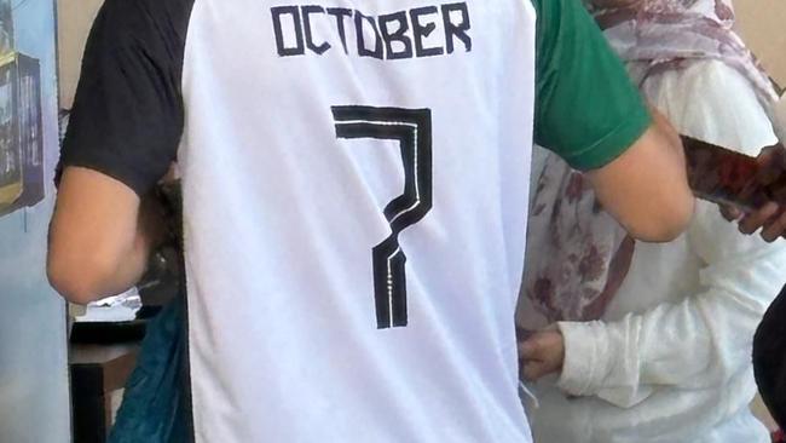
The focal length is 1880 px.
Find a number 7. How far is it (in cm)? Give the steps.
Pixel: (403, 203)
Endpoints: (393, 109), (398, 324)
Span in the image = sqrt((398 - 393)^2 + (324 - 109)^2) = 215 px
Actual span ≈ 25.0 cm
Distance = focal length * actual span / span in the image = 1880 * 25.0 / 215 = 218.6 cm
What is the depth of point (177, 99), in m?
2.085
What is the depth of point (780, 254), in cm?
268.1
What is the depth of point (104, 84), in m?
2.070
